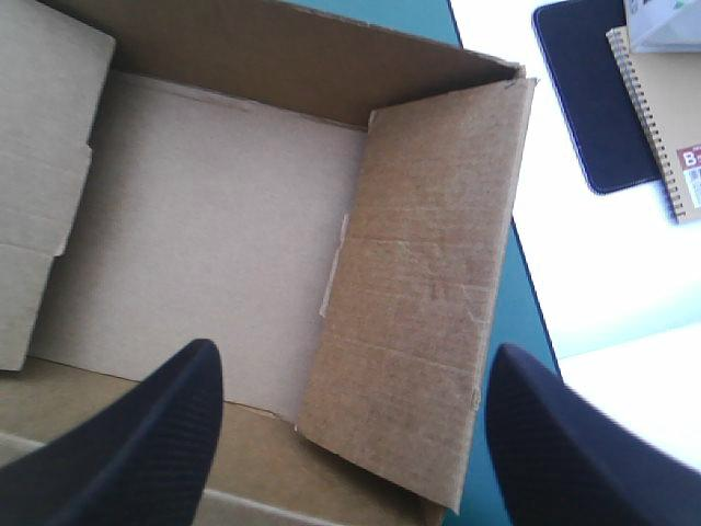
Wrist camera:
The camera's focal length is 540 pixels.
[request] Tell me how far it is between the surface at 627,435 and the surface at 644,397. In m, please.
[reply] 0.318 m
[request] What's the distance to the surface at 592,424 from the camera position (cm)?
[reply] 8.6 cm
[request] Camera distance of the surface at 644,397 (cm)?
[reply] 35.5 cm
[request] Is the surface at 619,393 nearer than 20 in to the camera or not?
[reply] yes
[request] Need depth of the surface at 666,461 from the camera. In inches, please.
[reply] 3.0 in
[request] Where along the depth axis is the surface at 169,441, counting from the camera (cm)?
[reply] 9.1 cm
